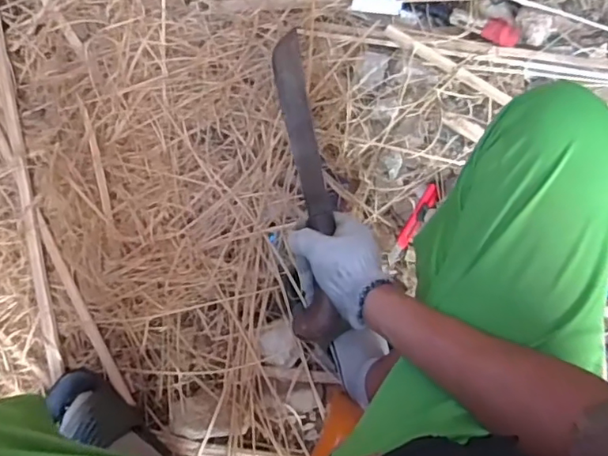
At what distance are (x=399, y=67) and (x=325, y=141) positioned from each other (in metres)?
0.19

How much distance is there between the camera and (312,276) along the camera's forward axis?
62.7 cm

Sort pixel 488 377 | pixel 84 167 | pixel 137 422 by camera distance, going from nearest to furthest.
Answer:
pixel 488 377 → pixel 137 422 → pixel 84 167

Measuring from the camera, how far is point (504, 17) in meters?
1.02

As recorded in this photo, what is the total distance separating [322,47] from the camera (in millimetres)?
960

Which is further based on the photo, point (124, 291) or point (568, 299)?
point (124, 291)

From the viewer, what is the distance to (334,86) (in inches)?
37.75

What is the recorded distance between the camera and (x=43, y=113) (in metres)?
0.97

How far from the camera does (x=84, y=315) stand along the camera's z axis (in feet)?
2.94

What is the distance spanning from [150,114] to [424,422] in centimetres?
65.5

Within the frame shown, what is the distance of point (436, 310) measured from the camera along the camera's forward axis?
569 mm

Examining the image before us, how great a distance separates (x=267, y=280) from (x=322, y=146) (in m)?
0.25

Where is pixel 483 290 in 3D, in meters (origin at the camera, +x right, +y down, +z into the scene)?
(0.176, 0.060, 0.543)

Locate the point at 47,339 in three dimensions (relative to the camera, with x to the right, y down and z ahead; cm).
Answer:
(-39.9, 17.2, 87.4)

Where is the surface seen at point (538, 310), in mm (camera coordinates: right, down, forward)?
(221, 77, 524)

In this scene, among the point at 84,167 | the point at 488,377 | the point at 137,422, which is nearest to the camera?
the point at 488,377

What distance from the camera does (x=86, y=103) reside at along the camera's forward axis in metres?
0.93

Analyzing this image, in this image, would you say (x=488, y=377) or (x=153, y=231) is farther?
(x=153, y=231)

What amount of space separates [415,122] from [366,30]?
202mm

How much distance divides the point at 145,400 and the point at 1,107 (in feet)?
1.82

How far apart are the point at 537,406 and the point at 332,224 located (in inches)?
11.39

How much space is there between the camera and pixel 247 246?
899 mm

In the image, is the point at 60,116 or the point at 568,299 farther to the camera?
the point at 60,116
